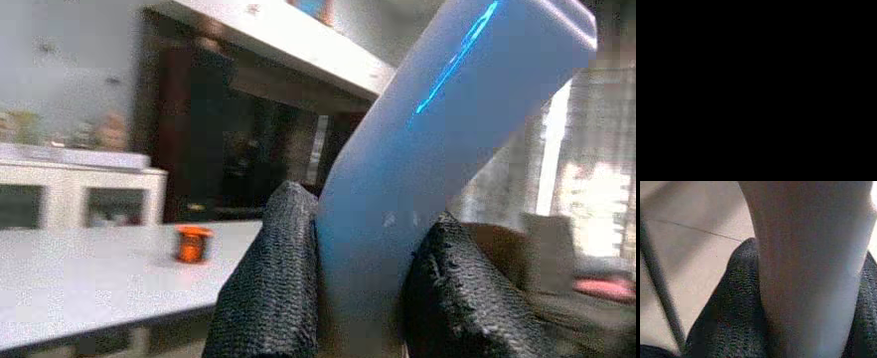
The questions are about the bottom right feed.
Question: What distance separates the point at (768,336) from the camera?
[1] 10 cm [2] 16 cm [3] 4 cm [4] 7 cm
Answer: [4]

Question: Measure the point at (768,336) to the point at (867,295), straight line. I need it in cm. Round it.
Answer: 2 cm

Question: the depth at the point at (867,295)?
[1] 37 cm [2] 11 cm [3] 20 cm [4] 6 cm
Answer: [4]

Question: How far does the point at (756,311) lie from the point of view of this shot?
[1] 6 cm [2] 4 cm [3] 10 cm
Answer: [1]

Question: camera to the point at (865,334) distance pls
[1] 6 cm [2] 4 cm
Answer: [1]

Question: What depth would a depth sensor at the camera report for the point at (793,321)?
[1] 4 cm [2] 6 cm
Answer: [2]

Question: Roughly how far is the point at (793,321) from the point at (840,328) in the actual scene?
[1] 3 cm [2] 1 cm [3] 4 cm [4] 2 cm
Answer: [2]

